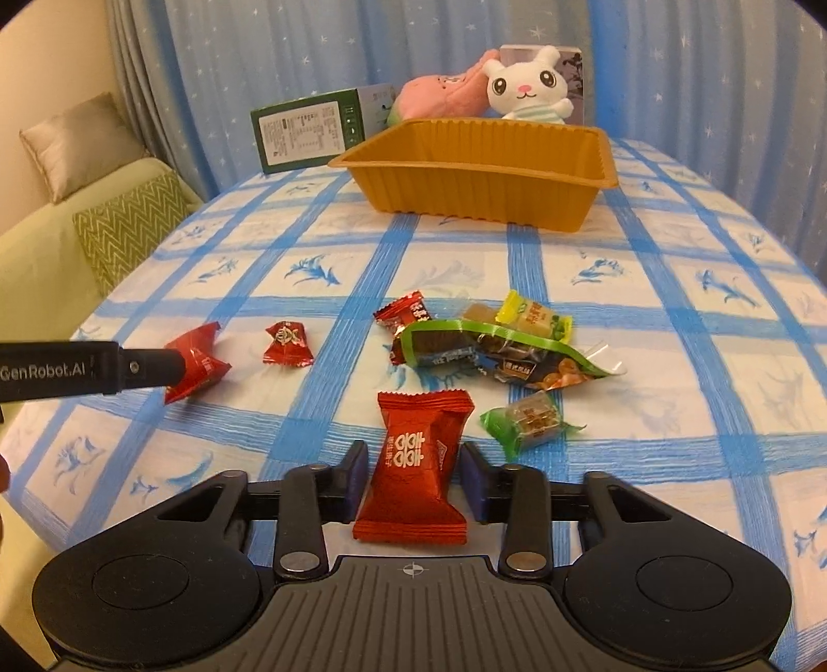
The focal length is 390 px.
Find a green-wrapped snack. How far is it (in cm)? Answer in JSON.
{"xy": [526, 423], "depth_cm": 16.5}
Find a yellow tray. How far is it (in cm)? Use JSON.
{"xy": [532, 173], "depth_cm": 27.5}
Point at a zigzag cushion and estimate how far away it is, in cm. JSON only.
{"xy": [119, 232], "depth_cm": 88.8}
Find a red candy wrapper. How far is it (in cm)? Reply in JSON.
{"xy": [406, 507], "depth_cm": 12.2}
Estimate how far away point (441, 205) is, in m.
0.356
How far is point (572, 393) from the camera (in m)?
0.192
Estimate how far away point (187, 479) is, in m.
0.177
